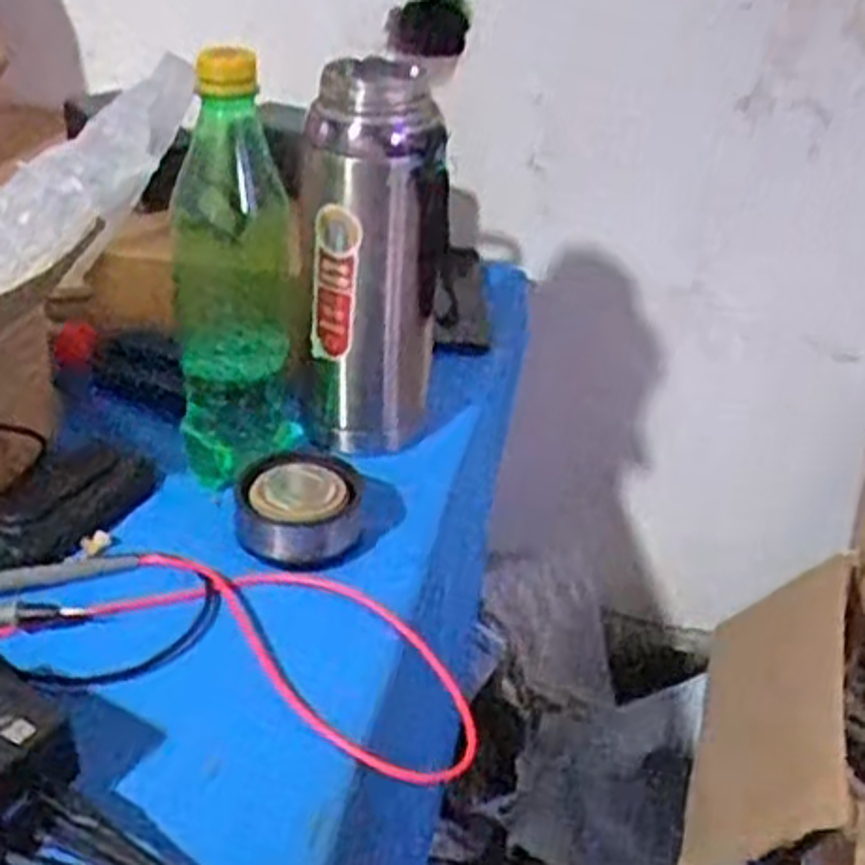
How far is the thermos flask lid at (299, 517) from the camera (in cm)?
63.0
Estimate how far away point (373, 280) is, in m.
0.65
